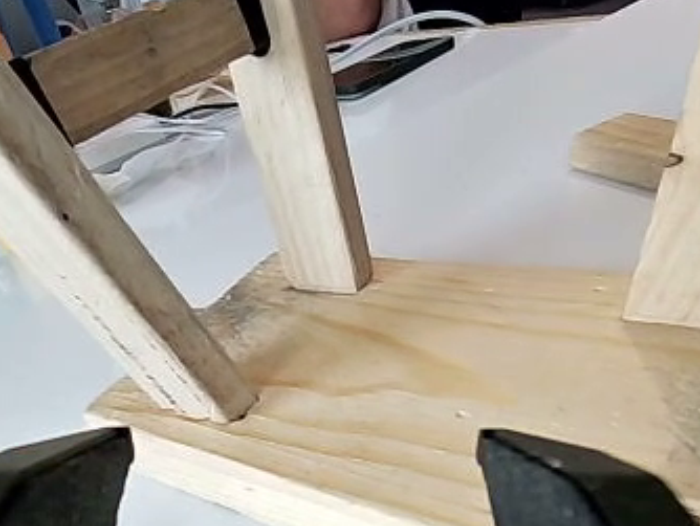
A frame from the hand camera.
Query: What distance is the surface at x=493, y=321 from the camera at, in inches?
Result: 9.0 in
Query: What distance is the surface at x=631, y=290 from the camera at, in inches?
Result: 8.2 in
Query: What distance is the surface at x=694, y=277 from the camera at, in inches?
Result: 7.8 in
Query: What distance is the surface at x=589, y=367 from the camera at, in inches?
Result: 7.7 in
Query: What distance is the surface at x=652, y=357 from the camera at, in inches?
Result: 7.7 in
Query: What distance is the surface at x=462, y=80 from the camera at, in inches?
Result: 24.3 in
